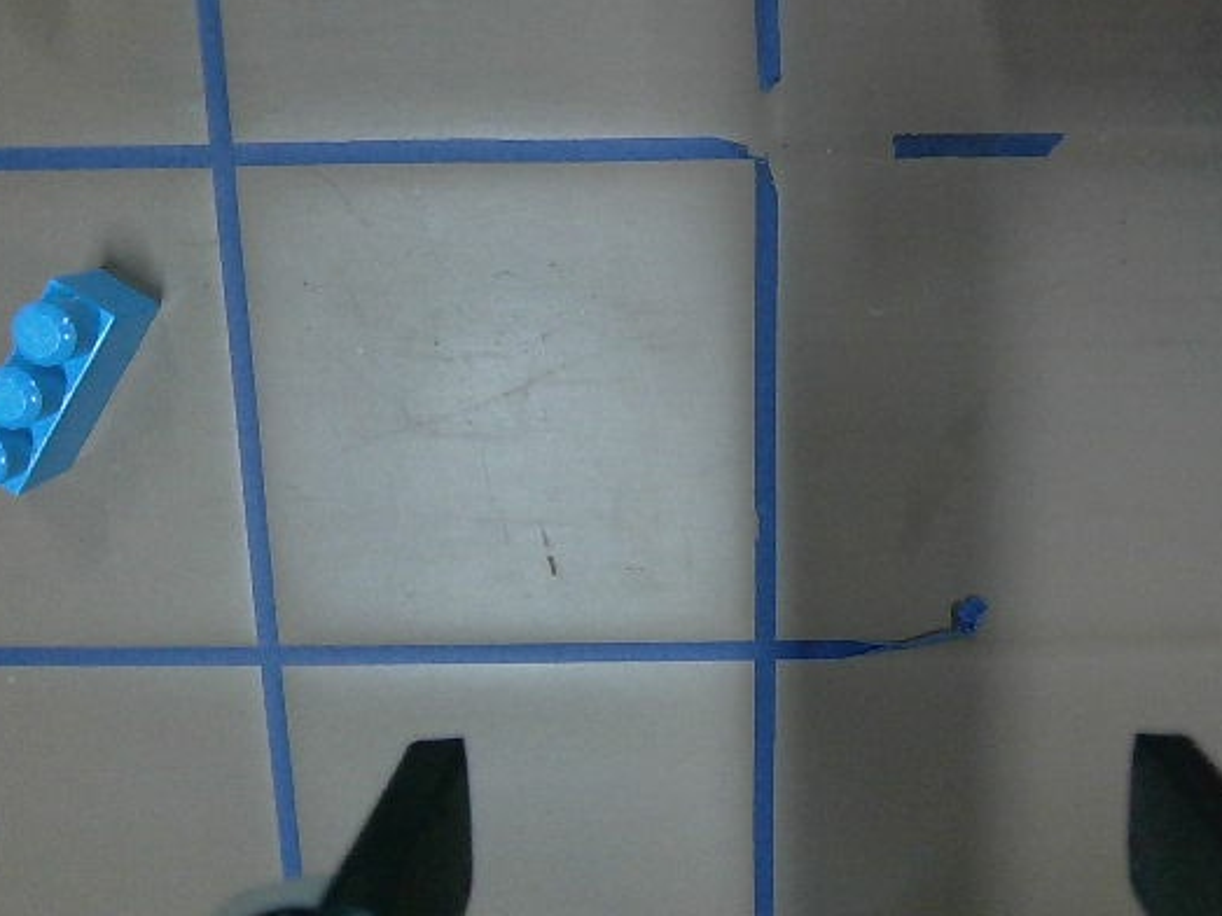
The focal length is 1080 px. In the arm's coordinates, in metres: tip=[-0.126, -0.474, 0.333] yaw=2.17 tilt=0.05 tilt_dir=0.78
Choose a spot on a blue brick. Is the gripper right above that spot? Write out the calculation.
Blue brick: at (78, 337)
Spot straight below the gripper: (747, 366)
Gap right in the image: about -0.282 m
Gap up in the image: about 0.025 m
Image right, in the arm's axes = (cos(yaw), sin(yaw)) = (cos(2.17), sin(2.17)) = (-0.564, 0.826)
Image up, in the arm's axes = (-sin(yaw), cos(yaw)) = (-0.826, -0.564)
Move = gap right * image right + gap up * image up = -0.282 * (-0.564, 0.826) + 0.025 * (-0.826, -0.564) = (0.138, -0.247) m
Target = tip + move = (-0.126, -0.474) + (0.138, -0.247) = (0.012, -0.721) m
Length of the move = sqrt(0.138^2 + (-0.247)^2) = 0.283 m
Lined up (within 0.02 m)? 0.283 >= 0.02, so no
